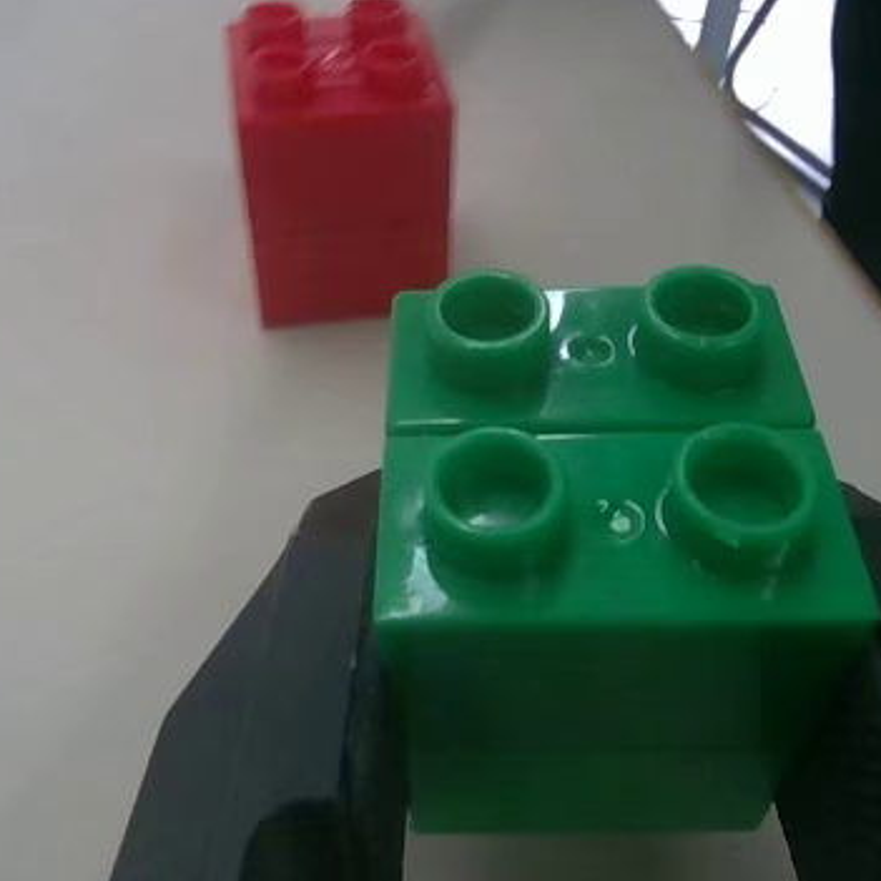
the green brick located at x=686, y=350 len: 1.3 in
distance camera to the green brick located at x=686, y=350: 3.1 in
